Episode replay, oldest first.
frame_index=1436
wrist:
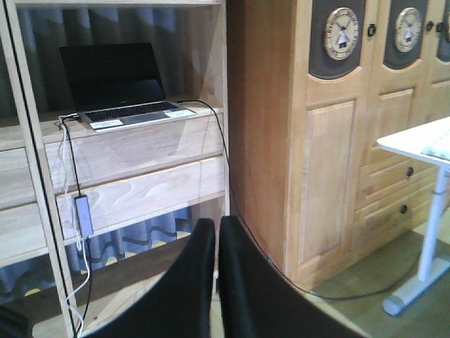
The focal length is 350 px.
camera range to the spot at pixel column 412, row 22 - 1.342 meters.
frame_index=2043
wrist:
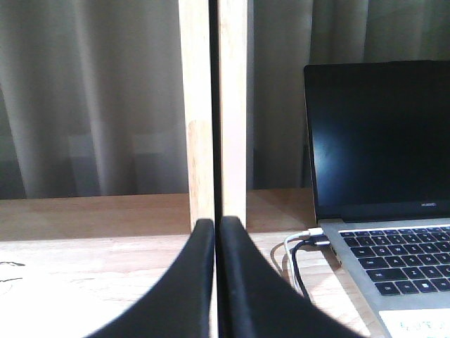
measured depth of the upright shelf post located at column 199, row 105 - 0.191 meters.
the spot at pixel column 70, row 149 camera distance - 0.626 meters.
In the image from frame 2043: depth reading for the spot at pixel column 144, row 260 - 0.410 meters.
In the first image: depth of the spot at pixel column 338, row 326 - 0.060 meters.
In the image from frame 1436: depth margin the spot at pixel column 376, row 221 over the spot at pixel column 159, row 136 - 0.541 meters.
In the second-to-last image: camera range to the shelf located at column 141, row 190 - 1.086 meters.
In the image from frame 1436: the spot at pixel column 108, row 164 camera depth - 1.009 meters.
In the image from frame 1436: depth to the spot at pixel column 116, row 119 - 1.004 meters.
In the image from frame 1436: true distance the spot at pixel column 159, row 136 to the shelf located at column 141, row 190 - 0.178 meters.
